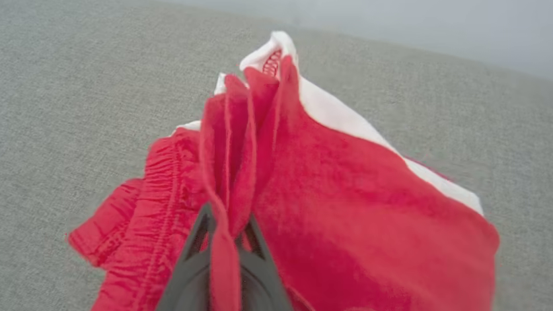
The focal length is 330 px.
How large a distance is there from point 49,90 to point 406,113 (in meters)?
0.232

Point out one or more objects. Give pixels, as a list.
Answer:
- garment (361, 217)

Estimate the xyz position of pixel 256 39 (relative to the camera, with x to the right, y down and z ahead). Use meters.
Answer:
(-0.016, -0.086, 0.255)

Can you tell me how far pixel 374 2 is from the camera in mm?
399

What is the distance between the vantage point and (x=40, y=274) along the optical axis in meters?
0.138

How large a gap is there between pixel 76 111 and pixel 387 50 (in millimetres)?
218

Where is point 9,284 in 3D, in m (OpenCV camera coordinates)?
(-0.130, 0.062, 0.134)

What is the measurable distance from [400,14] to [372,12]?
30 mm

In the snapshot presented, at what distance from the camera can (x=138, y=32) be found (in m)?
0.253

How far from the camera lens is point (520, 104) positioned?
0.731 feet

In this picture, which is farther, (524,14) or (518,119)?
(524,14)

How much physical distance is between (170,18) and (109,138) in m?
0.130

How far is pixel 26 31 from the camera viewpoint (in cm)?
24.9

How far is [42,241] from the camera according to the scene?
147 mm

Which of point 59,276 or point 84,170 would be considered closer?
point 59,276

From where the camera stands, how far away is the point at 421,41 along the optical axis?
418mm

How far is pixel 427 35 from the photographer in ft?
1.353

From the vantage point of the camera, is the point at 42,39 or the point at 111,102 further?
the point at 42,39
